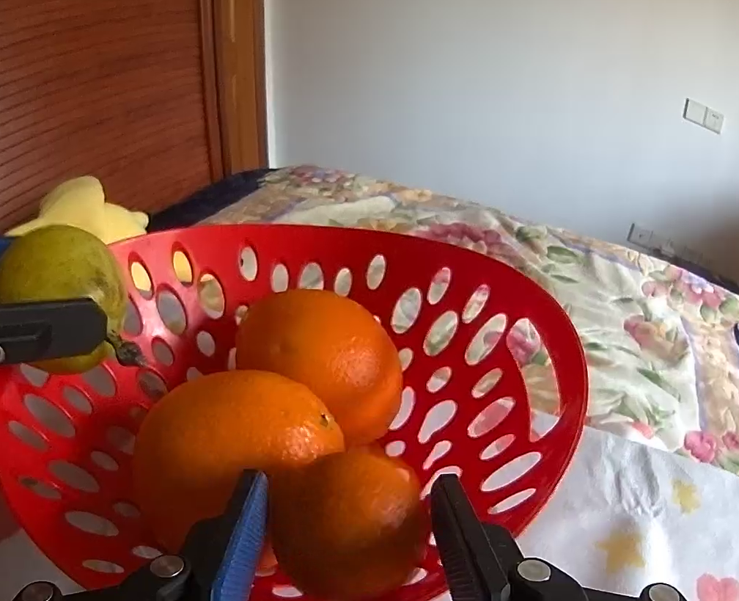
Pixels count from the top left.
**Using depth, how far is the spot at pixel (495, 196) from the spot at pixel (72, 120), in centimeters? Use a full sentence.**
The distance from the spot at pixel (495, 196) to the spot at pixel (72, 120) is 164.5cm.

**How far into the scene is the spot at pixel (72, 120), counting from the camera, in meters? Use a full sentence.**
Seen from the camera, the spot at pixel (72, 120) lies at a depth of 0.714m.

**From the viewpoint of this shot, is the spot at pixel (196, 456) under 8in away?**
Yep.

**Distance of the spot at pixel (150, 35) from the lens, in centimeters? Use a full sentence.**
The spot at pixel (150, 35) is at a depth of 81.2cm.

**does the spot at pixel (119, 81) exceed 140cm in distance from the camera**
Nope.

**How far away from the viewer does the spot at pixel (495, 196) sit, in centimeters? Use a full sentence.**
Measured from the camera, the spot at pixel (495, 196) is 189.9cm away.

